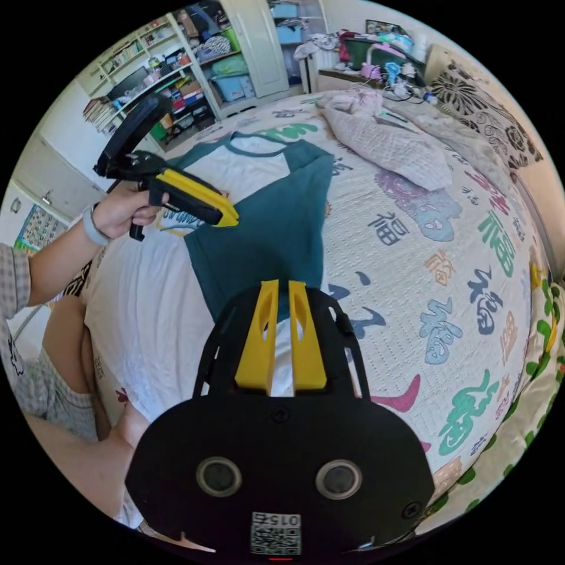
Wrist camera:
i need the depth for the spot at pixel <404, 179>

Approx. 19.8 cm.

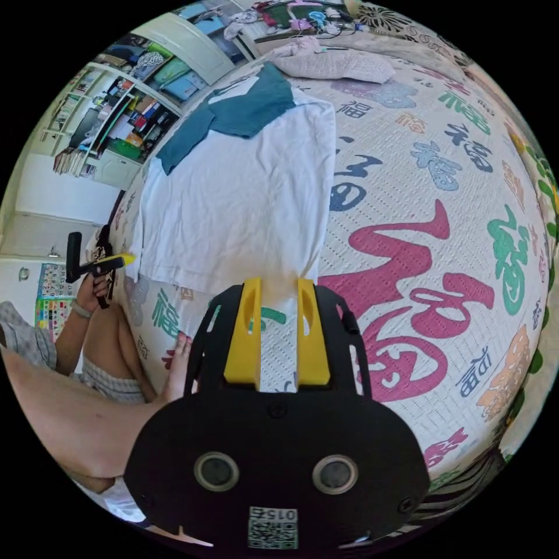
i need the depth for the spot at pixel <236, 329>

Approx. 7.8 cm.

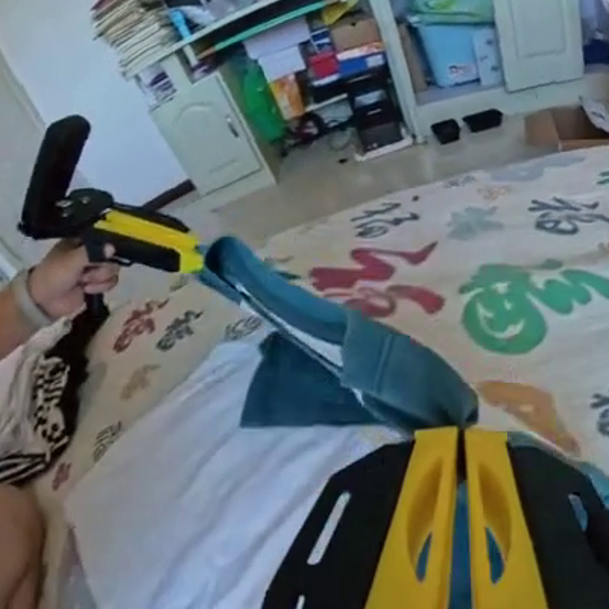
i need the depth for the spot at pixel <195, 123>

Approx. 190.6 cm.

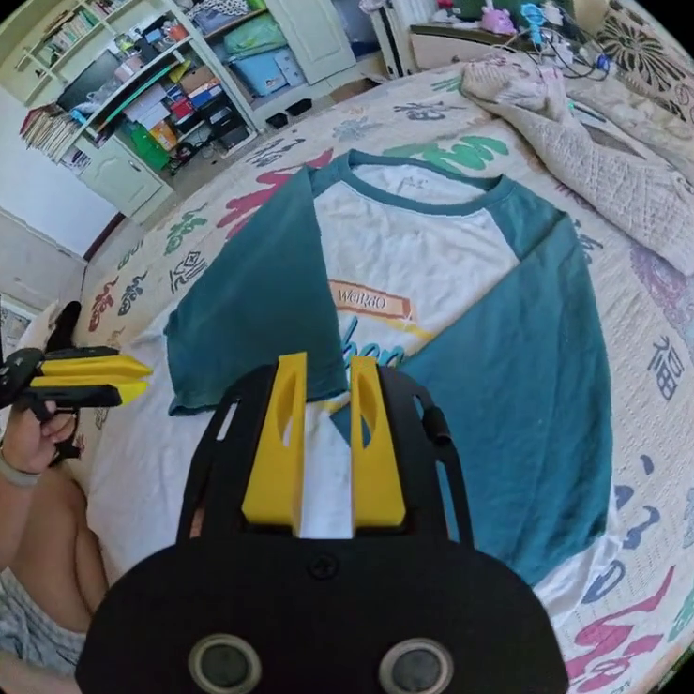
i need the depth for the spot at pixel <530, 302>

Approx. 16.9 cm.

